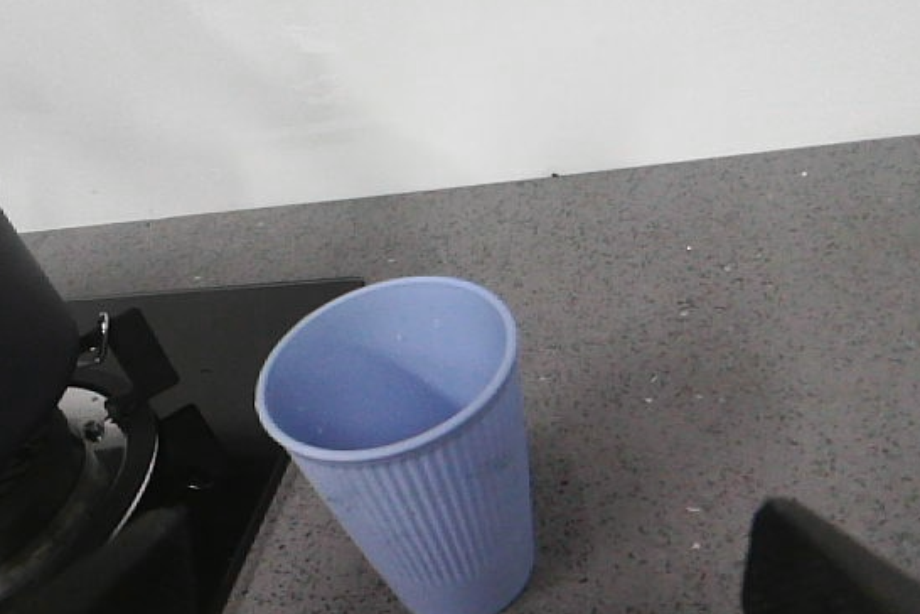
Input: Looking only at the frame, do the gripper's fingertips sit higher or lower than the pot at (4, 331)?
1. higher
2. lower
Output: 2. lower
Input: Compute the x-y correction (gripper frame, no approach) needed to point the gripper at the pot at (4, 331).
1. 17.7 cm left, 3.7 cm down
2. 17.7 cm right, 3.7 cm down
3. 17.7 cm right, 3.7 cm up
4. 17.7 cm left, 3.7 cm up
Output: 1. 17.7 cm left, 3.7 cm down
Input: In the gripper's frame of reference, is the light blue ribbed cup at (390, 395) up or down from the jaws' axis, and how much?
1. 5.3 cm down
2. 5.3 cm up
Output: 1. 5.3 cm down
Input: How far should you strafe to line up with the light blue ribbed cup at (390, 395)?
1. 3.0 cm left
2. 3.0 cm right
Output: 1. 3.0 cm left
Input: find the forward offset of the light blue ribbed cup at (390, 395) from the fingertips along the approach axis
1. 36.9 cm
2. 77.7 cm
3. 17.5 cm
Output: 3. 17.5 cm
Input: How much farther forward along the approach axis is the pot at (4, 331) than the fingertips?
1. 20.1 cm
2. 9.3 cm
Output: 1. 20.1 cm
